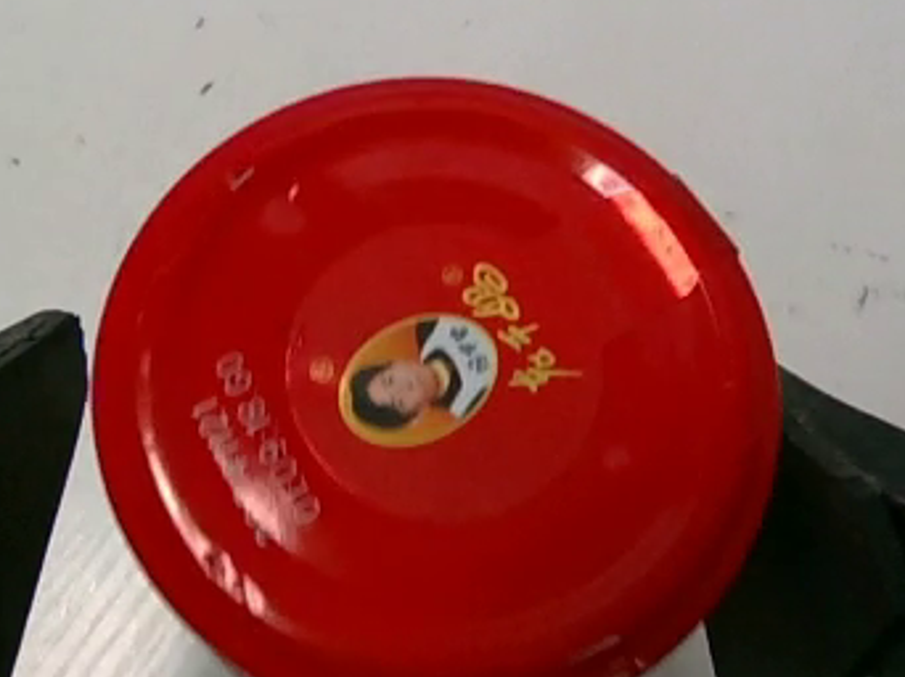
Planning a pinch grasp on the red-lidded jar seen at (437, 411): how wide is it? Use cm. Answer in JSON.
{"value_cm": 6.2}
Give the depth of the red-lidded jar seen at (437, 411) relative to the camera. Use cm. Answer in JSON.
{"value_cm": 9.4}
